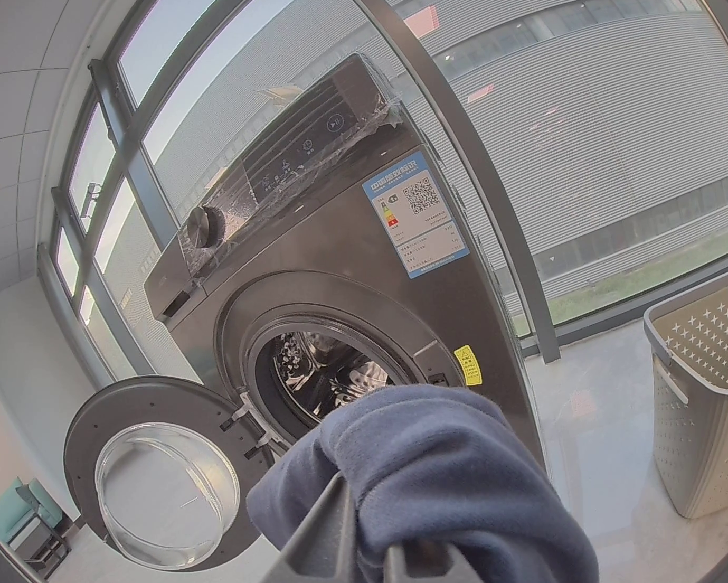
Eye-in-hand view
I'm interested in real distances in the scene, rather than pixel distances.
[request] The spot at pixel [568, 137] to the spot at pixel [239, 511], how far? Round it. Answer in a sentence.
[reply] The spot at pixel [239, 511] lies at a distance from the spot at pixel [568, 137] of about 143 centimeters.
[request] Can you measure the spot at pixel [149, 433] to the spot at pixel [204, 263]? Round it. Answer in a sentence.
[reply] The spot at pixel [149, 433] and the spot at pixel [204, 263] sit about 34 centimeters from each other.
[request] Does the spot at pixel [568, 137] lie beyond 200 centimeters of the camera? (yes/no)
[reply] no
